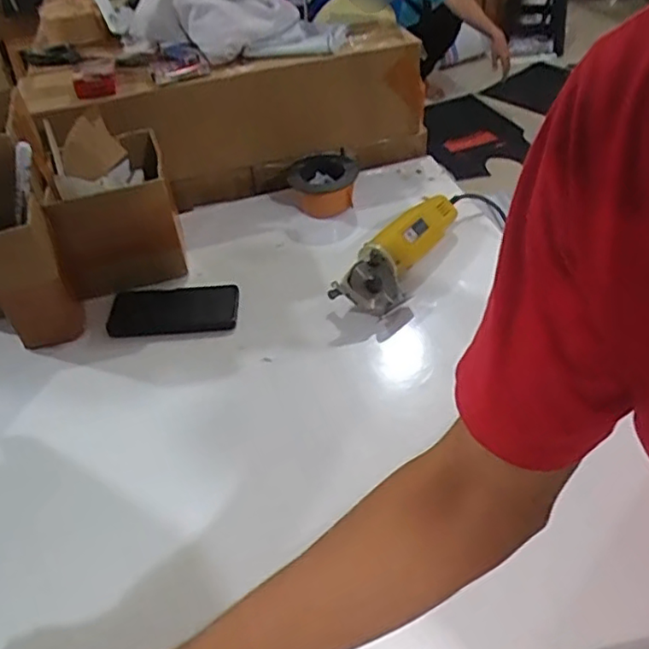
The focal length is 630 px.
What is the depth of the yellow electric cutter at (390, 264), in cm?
85.1
